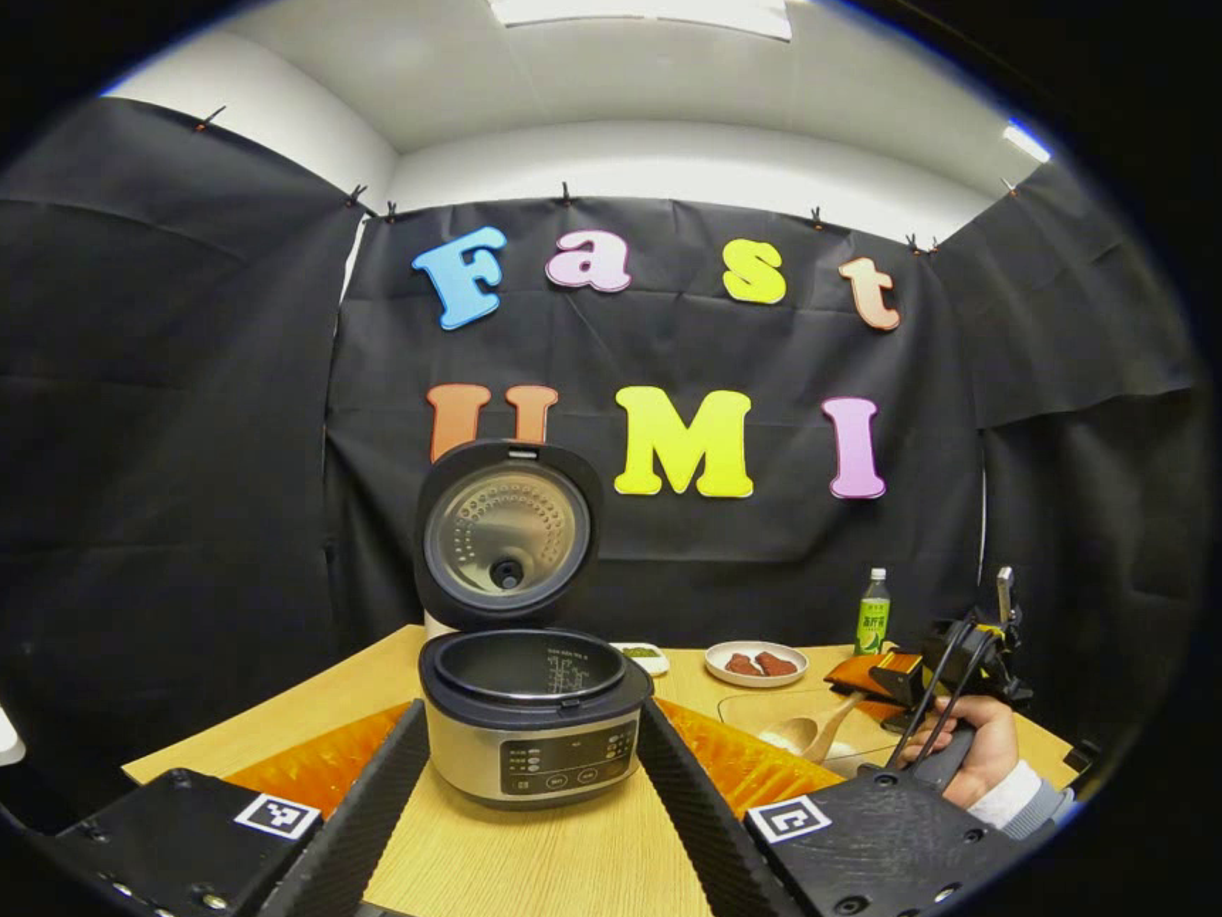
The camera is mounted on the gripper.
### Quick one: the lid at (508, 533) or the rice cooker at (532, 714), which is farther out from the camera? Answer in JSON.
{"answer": "lid"}

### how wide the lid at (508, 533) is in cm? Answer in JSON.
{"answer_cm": 20.3}

